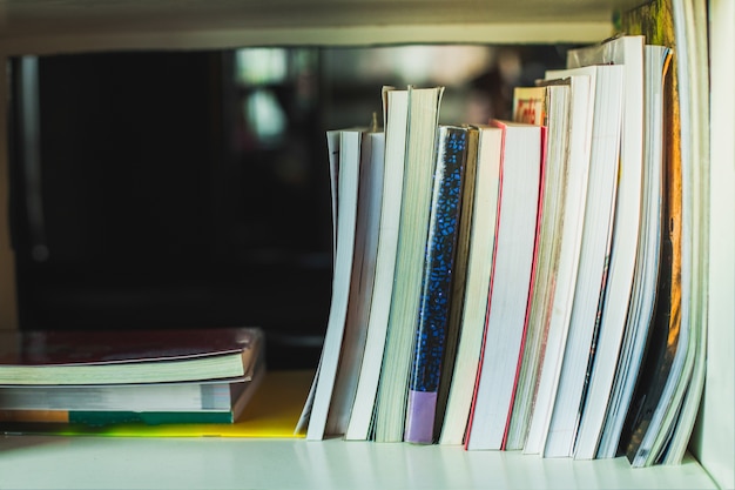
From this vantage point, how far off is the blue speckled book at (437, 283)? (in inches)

30.6

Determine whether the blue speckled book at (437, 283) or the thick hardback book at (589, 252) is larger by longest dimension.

thick hardback book

